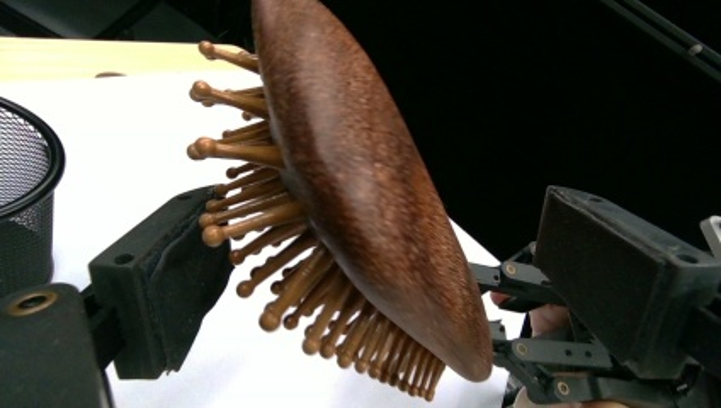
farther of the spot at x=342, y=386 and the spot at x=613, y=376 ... The spot at x=342, y=386
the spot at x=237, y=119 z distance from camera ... 43.9 cm
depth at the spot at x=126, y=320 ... 6.9 cm
